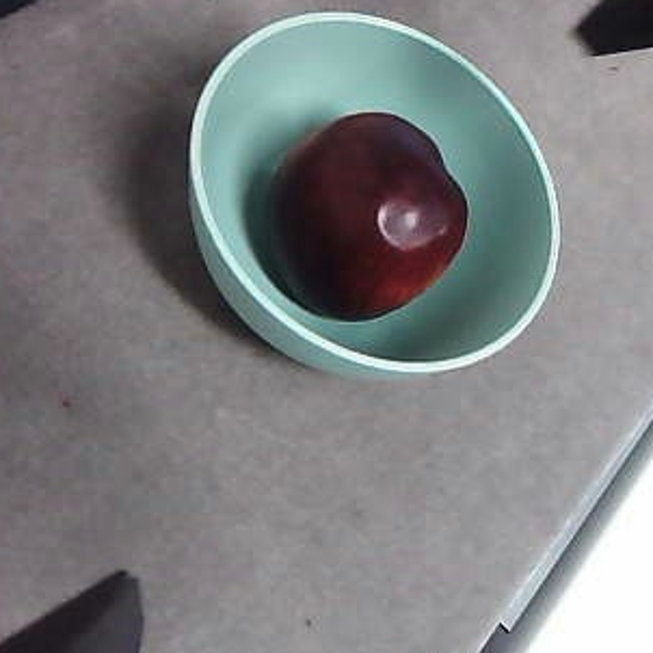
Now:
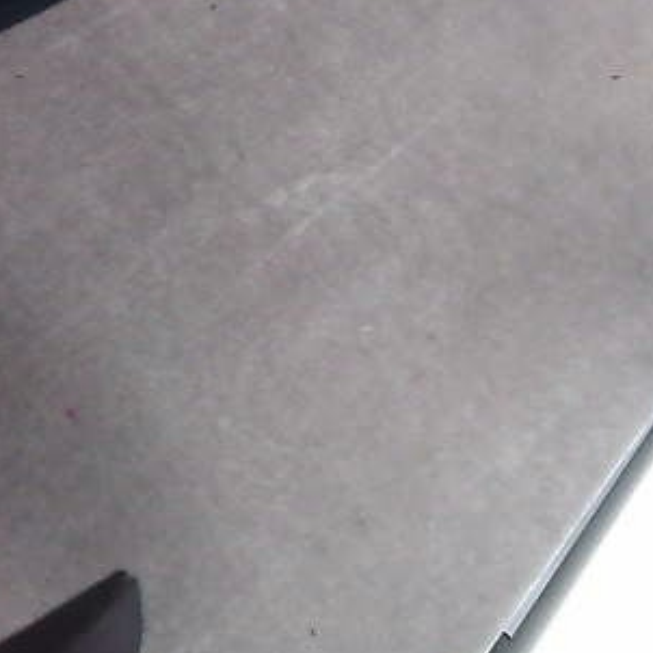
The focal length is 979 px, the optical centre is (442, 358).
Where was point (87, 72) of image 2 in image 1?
[84, 62]
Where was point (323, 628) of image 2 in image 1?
[319, 619]
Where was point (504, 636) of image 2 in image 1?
[501, 628]
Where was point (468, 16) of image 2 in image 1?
[466, 7]
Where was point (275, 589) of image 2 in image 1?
[272, 580]
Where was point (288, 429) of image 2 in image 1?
[285, 420]
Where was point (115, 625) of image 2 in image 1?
on the gripper
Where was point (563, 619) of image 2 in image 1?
[560, 611]
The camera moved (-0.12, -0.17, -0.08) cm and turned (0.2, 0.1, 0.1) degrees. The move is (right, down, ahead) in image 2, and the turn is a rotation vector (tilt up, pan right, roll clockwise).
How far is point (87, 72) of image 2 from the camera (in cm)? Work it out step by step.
In image 1: (84, 62)
Lens distortion: small
With the camera's turn undone = (84, 62) rotated by (-0.2, -0.1, -0.1) degrees = (82, 66)
Disparity in y = 66 - 72 = -6 px, too small to triangulate
Depth ≈ 32.9 cm
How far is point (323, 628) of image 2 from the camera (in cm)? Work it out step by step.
In image 1: (319, 619)
Lens distortion: small
With the camera's turn undone = (319, 619) rotated by (-0.2, -0.1, -0.1) degrees = (318, 623)
Disparity in x = 318 - 323 = -5 px, too small to triangulate
Depth ≈ 30.3 cm
